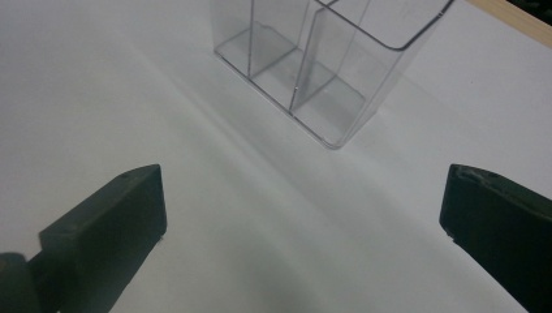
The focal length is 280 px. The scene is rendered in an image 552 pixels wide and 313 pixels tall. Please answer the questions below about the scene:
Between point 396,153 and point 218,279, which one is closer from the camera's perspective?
point 218,279

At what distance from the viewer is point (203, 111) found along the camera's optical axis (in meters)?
0.193

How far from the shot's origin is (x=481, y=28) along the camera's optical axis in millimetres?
283

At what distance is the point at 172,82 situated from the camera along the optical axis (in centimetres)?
20.2

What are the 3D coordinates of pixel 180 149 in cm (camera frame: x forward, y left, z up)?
(17.7, 5.9, 0.5)

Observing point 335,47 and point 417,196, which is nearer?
point 335,47

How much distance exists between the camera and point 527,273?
6.3cm

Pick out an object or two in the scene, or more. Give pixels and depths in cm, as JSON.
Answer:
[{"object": "box", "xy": [326, 59], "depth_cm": 14.6}]

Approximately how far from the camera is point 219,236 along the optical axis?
0.507 ft

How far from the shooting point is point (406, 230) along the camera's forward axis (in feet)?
0.558

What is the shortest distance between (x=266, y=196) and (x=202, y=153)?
49mm

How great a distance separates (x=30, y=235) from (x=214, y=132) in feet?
0.362

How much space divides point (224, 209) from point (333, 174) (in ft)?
0.237

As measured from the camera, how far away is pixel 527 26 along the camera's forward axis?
332mm

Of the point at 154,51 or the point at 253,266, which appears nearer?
the point at 253,266

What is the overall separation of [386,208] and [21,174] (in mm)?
213

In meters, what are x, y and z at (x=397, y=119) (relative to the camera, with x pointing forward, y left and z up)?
(0.211, -0.092, 0.028)

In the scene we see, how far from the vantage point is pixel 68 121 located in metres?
0.177
